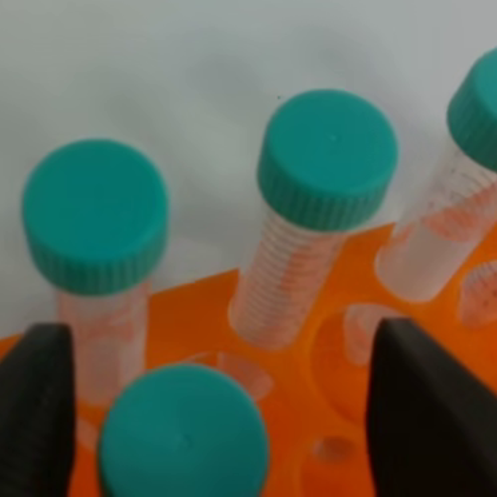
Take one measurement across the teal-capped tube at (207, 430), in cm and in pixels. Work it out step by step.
Actual size ≈ 1.9 cm
Edges: (102, 430), (266, 430)
Apparent size = 266 - 102 = 164 px
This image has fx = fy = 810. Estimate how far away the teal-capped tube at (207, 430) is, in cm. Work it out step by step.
Distance from the camera = focal length · actual size / apparent size = 810 · 1.9 / 164 = 9.4 cm
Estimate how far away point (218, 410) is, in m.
0.096
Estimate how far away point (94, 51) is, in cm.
29.2
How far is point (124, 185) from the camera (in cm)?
11.5
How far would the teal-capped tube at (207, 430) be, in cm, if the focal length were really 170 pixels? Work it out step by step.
Distance from the camera = focal length · actual size / apparent size = 170 · 1.9 / 164 = 2.0 cm
